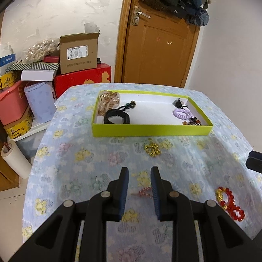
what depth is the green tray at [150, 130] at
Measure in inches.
The green tray at [150, 130] sits about 9.5 inches away.

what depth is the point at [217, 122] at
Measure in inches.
The point at [217, 122] sits about 13.1 inches away.

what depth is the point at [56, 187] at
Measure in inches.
The point at [56, 187] sits about 6.0 inches away.

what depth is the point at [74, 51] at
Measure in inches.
The point at [74, 51] sits about 22.8 inches away.

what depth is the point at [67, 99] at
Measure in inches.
The point at [67, 99] sits about 13.7 inches away.

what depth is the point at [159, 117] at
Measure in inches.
The point at [159, 117] sits about 12.1 inches away.

